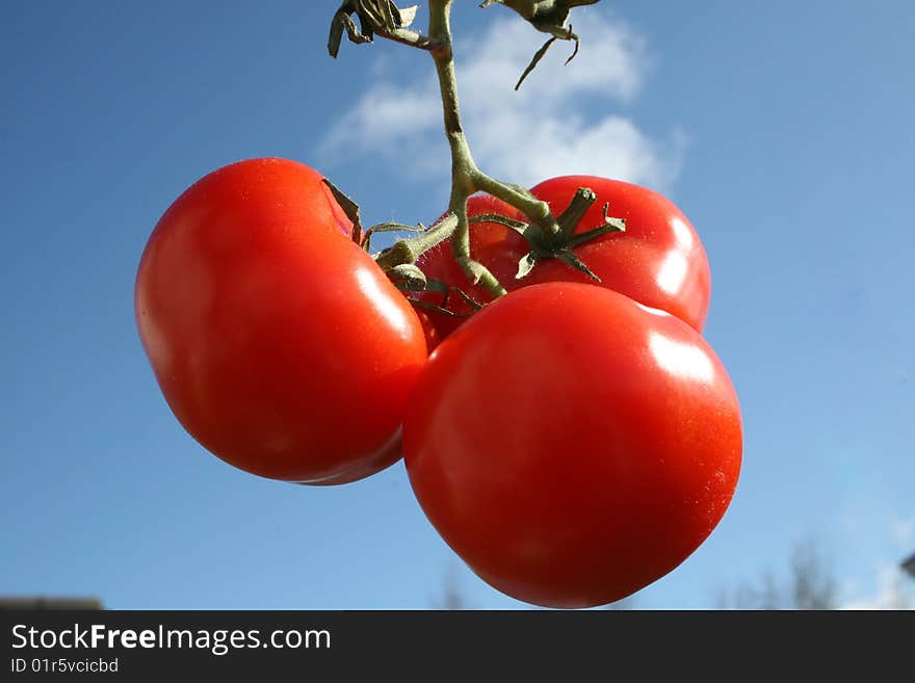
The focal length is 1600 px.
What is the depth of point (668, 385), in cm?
32.2
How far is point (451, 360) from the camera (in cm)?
33.1
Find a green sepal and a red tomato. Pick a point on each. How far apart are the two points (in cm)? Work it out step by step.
Green sepal: pixel (347, 210), depth: about 36.0 cm
Red tomato: pixel (572, 442), depth: about 31.5 cm
Gap across the image: about 6.8 cm
Depth gap = 36.0 - 31.5 = 4.5 cm
Distance = sqrt(gap across the image^2 + depth gap^2) = sqrt(6.8^2 + 4.5^2) = 8.2 cm
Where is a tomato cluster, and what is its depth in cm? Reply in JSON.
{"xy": [480, 413], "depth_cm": 32.2}
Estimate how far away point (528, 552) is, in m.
0.321
